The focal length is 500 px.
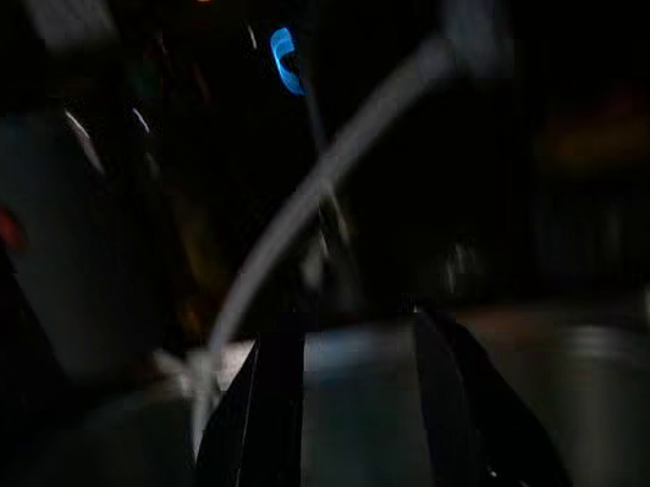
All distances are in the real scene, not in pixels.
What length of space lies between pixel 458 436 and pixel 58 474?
1.434 feet

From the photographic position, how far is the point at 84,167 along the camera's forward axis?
0.42m

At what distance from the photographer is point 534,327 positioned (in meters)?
0.41

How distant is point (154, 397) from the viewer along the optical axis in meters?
0.46

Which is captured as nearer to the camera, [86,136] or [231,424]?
[231,424]

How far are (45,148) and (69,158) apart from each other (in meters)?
0.02

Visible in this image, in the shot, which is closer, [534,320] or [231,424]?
[231,424]

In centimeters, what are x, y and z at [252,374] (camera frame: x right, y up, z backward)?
(-1.2, -2.1, -8.1)

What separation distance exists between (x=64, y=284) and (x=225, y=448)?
419mm

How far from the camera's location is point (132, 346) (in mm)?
463

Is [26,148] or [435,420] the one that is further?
[26,148]

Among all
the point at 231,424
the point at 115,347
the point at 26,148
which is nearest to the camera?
the point at 231,424

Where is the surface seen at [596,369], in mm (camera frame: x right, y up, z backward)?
(214, -99, -388)

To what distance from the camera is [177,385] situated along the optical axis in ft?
1.52

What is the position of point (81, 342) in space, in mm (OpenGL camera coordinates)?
(-224, -91, -446)

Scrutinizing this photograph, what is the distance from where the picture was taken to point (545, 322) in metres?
0.41

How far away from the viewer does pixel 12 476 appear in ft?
1.24

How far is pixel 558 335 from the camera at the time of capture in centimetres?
40.4

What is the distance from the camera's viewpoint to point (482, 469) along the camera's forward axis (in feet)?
0.22

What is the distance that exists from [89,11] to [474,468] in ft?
1.90

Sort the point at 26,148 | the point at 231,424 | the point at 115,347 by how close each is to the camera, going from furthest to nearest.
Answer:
the point at 115,347, the point at 26,148, the point at 231,424

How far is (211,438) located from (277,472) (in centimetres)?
1.1

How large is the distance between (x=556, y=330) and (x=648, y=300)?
74mm
